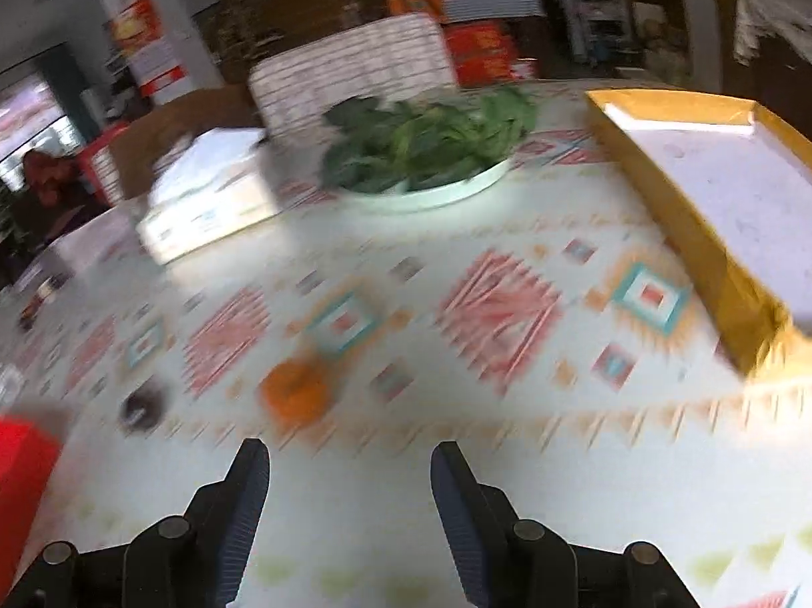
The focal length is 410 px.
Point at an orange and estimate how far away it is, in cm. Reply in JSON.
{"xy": [296, 392], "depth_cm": 19.0}
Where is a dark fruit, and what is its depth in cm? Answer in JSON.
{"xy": [143, 407], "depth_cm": 23.4}
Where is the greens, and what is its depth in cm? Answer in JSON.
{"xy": [420, 150], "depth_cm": 26.3}
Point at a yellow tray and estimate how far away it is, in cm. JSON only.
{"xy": [680, 229], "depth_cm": 17.2}
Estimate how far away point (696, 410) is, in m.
0.132
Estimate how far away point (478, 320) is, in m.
0.214
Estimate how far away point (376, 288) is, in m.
0.260
